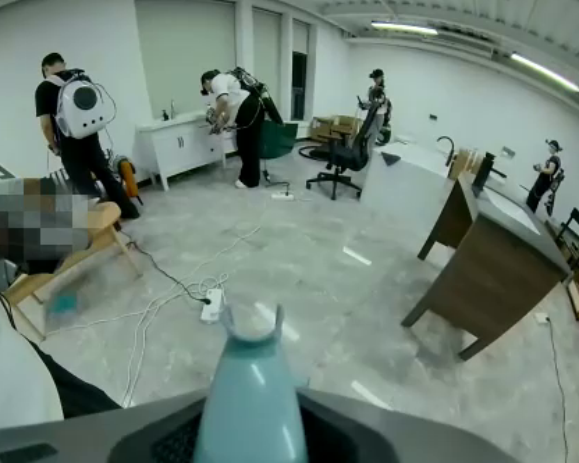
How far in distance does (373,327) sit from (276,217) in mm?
1217

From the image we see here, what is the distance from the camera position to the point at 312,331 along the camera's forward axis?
100.2 centimetres

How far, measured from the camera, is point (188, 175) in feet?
9.209

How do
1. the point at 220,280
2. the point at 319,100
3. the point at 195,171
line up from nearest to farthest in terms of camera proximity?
the point at 220,280
the point at 195,171
the point at 319,100

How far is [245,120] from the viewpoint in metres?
2.024

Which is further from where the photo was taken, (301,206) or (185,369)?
(301,206)

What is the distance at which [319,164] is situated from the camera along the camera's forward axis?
3.320m

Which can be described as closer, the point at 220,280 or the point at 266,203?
the point at 220,280

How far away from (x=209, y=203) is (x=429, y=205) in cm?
210.9

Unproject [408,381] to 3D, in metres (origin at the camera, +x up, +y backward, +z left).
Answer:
(-0.683, -0.797, -0.609)

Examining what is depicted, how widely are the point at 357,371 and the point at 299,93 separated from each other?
4.997 m

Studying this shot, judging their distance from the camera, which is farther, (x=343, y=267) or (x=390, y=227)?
(x=390, y=227)

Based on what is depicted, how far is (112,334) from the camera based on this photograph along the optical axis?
2.722 ft

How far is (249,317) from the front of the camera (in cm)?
104.0

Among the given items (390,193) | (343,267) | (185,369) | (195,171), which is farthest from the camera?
(195,171)

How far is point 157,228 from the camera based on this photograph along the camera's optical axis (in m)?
1.698

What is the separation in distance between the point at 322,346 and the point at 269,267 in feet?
2.047

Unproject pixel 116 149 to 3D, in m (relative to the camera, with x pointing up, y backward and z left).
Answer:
(1.125, -2.078, 2.032)

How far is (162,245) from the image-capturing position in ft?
4.950

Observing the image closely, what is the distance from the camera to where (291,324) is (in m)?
1.025

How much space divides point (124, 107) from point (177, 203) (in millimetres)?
1434

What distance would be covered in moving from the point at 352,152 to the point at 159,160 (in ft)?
6.987

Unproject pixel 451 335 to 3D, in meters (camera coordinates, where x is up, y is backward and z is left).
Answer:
(-0.560, -1.021, -1.002)
